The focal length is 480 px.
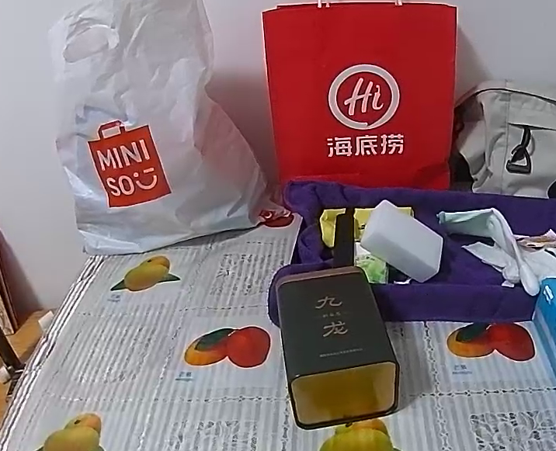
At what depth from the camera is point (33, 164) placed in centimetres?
75.0

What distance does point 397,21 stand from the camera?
0.524 meters

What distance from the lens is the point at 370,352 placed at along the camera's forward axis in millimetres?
323

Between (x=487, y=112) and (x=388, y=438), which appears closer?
(x=388, y=438)

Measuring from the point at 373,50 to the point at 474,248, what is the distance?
10.53 inches

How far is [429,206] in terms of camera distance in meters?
0.591

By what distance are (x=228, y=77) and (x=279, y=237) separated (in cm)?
26.3

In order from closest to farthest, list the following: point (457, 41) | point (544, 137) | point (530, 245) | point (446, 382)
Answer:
point (446, 382) → point (530, 245) → point (544, 137) → point (457, 41)

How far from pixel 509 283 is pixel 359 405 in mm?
227

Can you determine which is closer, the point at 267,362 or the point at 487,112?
the point at 267,362

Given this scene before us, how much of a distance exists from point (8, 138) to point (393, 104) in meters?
0.624

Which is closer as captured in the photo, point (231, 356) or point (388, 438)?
point (388, 438)

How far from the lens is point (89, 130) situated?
51.8 cm

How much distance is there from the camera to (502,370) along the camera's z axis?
36.5 centimetres

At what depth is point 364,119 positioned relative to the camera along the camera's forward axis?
1.917ft

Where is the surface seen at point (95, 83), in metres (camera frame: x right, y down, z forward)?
(-0.202, -0.163, 0.484)

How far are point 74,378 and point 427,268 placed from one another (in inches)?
14.72

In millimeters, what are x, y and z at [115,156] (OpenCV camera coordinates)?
(-188, -86, 527)

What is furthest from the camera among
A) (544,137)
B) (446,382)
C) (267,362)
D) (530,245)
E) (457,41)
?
(457,41)

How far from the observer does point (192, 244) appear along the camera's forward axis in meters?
0.612

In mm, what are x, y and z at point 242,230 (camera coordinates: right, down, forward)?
(-46, 6, 626)

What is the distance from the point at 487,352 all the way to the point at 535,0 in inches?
21.45

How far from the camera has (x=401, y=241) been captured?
0.461m
